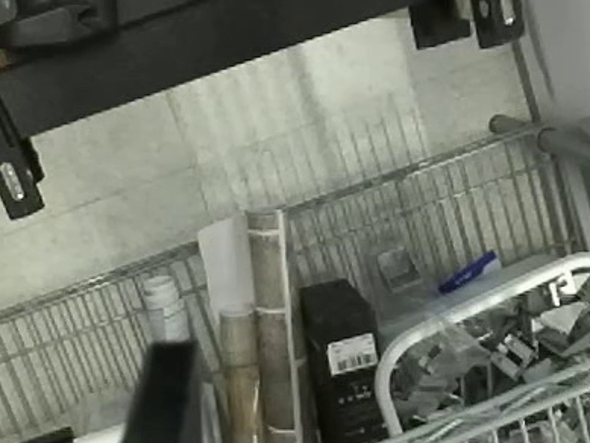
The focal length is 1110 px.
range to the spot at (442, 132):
1.4 m
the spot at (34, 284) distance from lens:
1.3 m
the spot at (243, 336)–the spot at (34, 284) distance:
0.3 m
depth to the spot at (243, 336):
1.2 m
